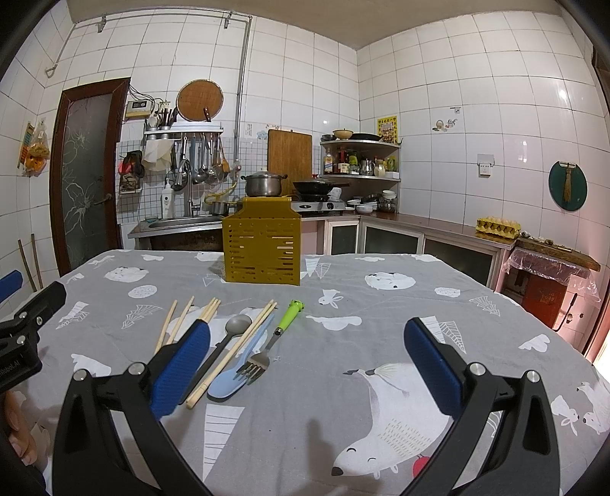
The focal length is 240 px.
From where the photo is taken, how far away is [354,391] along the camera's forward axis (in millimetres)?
198

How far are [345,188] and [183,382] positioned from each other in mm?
2330

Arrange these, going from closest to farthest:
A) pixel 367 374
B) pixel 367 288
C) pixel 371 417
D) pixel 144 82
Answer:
pixel 371 417, pixel 367 374, pixel 367 288, pixel 144 82

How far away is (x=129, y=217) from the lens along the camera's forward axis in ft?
4.401

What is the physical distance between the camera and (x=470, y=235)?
108.3cm

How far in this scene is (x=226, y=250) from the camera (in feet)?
1.462

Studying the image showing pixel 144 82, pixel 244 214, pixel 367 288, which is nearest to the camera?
pixel 367 288

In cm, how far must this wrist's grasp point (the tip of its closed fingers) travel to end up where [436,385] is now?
8.0

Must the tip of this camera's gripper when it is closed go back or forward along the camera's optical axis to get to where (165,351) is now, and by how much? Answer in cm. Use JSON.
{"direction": "back", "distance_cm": 5.7}

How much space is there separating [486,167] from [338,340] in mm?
1804

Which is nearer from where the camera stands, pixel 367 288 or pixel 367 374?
pixel 367 374

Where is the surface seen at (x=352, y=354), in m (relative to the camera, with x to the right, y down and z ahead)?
(0.055, 0.124, 0.257)

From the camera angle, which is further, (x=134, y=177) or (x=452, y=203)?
(x=452, y=203)

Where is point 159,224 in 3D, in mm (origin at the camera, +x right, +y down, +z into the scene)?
(-877, -153, 1213)

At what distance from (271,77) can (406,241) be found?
1764 millimetres

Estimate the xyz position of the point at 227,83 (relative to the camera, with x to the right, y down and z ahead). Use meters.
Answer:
(-0.637, -1.347, 1.472)

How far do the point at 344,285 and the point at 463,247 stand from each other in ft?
3.320

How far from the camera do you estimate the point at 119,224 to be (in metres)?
1.303

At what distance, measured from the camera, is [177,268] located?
1.645 feet

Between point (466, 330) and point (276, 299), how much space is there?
31.4 centimetres

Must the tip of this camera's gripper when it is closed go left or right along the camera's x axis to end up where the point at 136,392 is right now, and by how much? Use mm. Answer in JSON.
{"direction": "left", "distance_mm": 52}

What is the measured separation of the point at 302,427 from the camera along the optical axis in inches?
6.18

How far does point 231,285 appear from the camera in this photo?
43.8 centimetres

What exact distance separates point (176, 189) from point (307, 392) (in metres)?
1.659

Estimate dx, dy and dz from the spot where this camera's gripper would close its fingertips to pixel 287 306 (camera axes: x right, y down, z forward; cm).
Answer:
(-3.1, 5.4, 24.1)

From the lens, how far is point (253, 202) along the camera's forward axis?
496 millimetres
